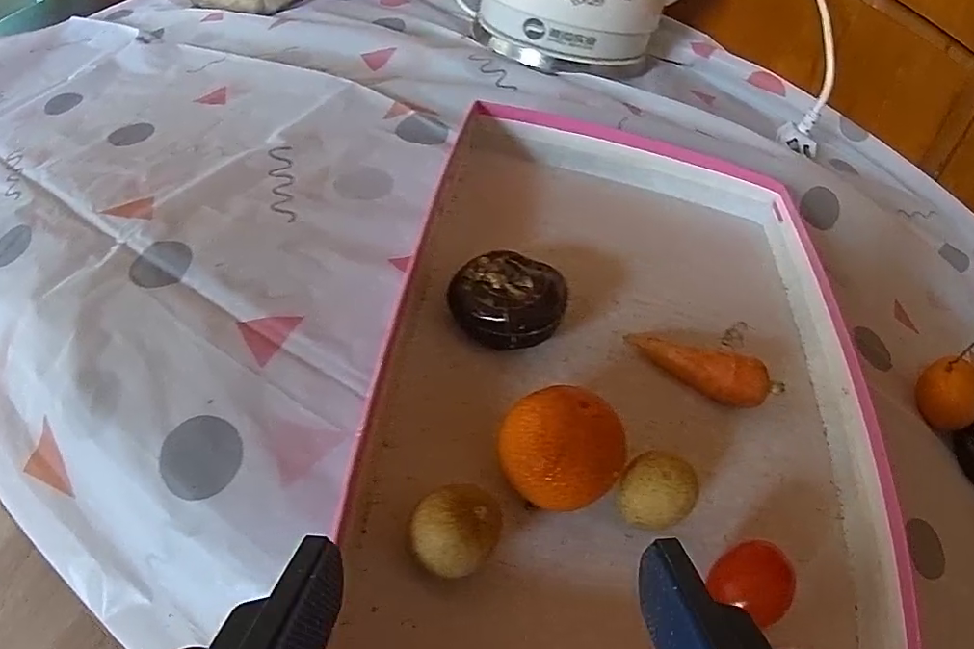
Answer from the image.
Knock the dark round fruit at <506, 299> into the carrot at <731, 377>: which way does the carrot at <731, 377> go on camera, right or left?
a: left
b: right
b
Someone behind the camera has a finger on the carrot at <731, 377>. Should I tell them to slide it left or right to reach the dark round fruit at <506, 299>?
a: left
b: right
a
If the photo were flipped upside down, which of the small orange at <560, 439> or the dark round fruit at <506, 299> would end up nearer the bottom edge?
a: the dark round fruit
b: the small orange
a
